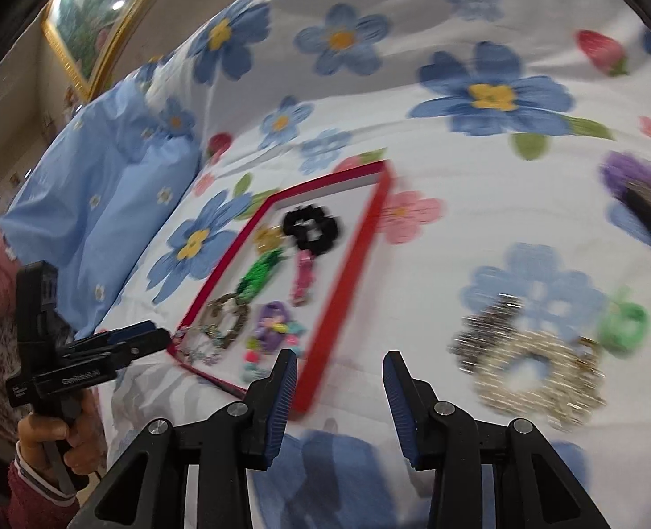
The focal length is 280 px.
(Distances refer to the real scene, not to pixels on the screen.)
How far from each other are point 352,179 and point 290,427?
11.84 inches

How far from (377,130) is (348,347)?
357 mm

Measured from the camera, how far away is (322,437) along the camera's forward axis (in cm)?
13.3

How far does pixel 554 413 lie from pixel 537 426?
0.51 inches

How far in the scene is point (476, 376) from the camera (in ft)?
0.46

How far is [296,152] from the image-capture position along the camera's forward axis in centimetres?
51.0

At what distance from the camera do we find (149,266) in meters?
0.56

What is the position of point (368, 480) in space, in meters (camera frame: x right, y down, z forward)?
(0.021, 0.108, 0.105)

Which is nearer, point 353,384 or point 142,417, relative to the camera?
point 353,384

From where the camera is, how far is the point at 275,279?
0.31 m

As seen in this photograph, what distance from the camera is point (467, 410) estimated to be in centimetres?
12.8

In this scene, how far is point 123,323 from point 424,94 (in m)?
0.73

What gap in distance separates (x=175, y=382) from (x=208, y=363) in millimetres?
45

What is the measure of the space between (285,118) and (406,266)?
484mm

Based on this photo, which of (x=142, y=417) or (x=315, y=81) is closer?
(x=142, y=417)

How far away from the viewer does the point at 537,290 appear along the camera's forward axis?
0.15m

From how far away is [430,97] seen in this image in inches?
15.41

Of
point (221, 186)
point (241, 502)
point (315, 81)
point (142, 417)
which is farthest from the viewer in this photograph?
point (221, 186)

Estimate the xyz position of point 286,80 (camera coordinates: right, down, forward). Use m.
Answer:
(-0.087, -0.402, 0.495)

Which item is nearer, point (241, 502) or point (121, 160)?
point (241, 502)

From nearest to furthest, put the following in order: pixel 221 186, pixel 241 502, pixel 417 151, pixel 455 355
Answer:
pixel 241 502
pixel 455 355
pixel 417 151
pixel 221 186

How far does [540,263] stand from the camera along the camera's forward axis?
0.532 ft

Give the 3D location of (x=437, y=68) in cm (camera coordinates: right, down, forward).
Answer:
(19.5, -36.0, 37.3)
